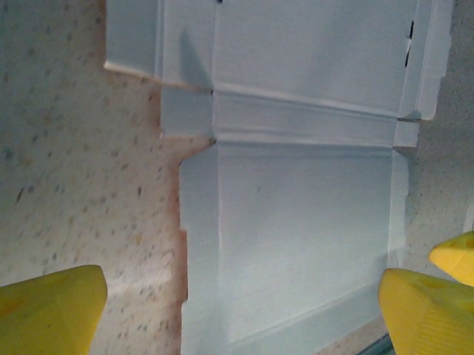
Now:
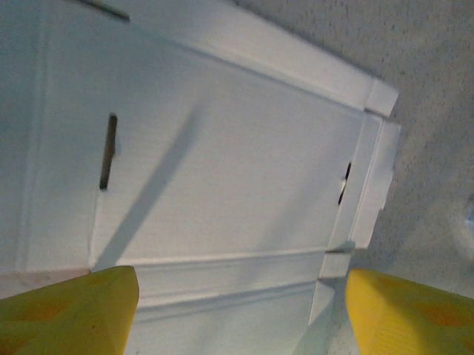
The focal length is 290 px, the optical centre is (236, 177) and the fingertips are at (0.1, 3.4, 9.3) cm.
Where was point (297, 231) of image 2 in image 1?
[372, 88]
